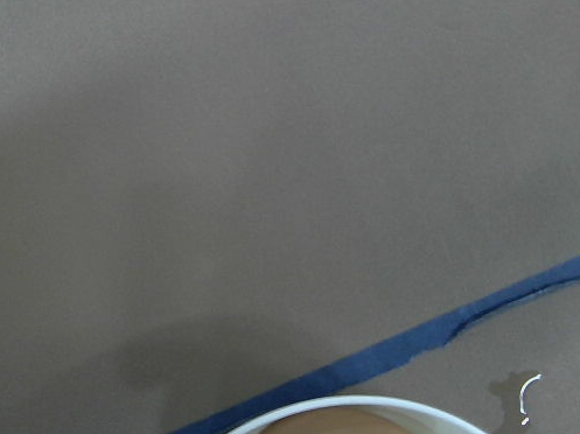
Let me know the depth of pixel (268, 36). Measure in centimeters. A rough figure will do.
19
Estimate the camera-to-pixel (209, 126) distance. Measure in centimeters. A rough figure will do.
19
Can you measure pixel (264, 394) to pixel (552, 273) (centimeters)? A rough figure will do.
11
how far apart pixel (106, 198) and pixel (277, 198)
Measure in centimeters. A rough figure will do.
6
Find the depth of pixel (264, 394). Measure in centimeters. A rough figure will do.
18
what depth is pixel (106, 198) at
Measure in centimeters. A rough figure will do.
18
